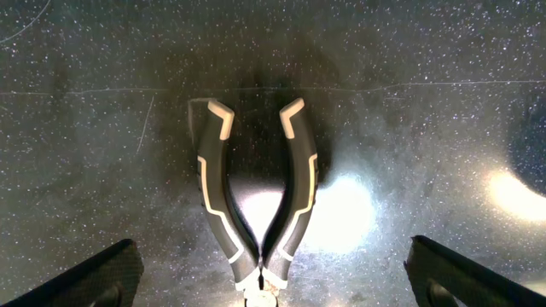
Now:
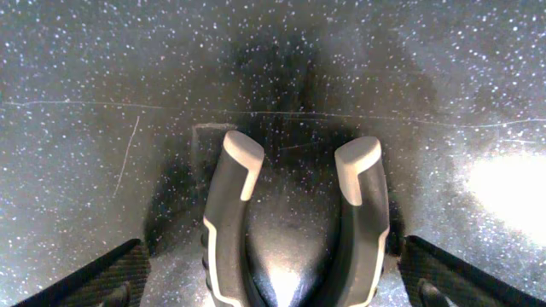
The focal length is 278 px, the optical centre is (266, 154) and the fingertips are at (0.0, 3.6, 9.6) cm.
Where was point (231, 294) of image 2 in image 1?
[218, 208]
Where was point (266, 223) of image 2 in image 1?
[240, 166]
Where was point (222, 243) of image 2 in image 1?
[210, 171]
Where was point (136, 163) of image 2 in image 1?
[151, 128]
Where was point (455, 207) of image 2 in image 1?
[364, 146]
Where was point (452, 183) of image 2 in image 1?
[360, 129]
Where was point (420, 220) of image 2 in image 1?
[343, 156]
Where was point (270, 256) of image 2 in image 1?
[245, 190]
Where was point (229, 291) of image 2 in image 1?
[216, 205]
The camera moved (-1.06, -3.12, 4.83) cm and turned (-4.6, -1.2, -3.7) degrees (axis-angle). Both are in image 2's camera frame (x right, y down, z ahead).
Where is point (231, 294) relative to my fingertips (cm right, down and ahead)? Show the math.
Same point in image 1: (218, 208)
Lens distortion: small
Without the rotation = (218, 208) rotated by (4.6, 1.2, 3.7) degrees = (222, 182)
Disparity in y = 182 - 294 = -112 px
Pixels from centre = 182 - 154 = 28 px
Depth = (focal length * move down - pixels from centre * move ahead) / disparity = (278 * (-3.12) - 28 * 4.83) / (-112) = (-867.36 - 135.24) / (-112) = -1002.6 / (-112) = 9.0 cm
Right of the camera = (x - centre x) * depth / focal length = (231 - 266) * 9.0 / 278 = -1.1 cm
Down from the camera = (y - centre y) * depth / focal length = (294 - 154) * 9.0 / 278 = 4.5 cm
Offset = (right, down, depth) - fingertips = (-1.1, 4.5, 9.0) - (0.0, 3.6, 9.6) = (-1.1, 0.9, -0.6) cm
Between the fingers? yes
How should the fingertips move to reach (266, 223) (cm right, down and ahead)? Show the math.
Same point in image 1: (240, 166)
Lens distortion: small
Without the rotation = (240, 166) rotated by (4.6, 1.2, 3.7) degrees = (246, 142)
Disparity in y = 142 - 223 = -81 px
Pixels from centre = 142 - 154 = -12 px
Depth = (focal length * move down - pixels from centre * move ahead) / disparity = (278 * (-3.12) - (-12) * 4.83) / (-81) = (-867.36 - (-57.96)) / (-81) = -809.4 / (-81) = 10.0 cm
Right of the camera = (x - centre x) * depth / focal length = (266 - 266) * 10.0 / 278 = 0.0 cm
Down from the camera = (y - centre y) * depth / focal length = (223 - 154) * 10.0 / 278 = 2.5 cm
Offset = (right, down, depth) - fingertips = (0.0, 2.5, 10.0) - (0.0, 3.6, 9.6) = (0.0, -1.1, 0.4) cm
Between the fingers? maybe
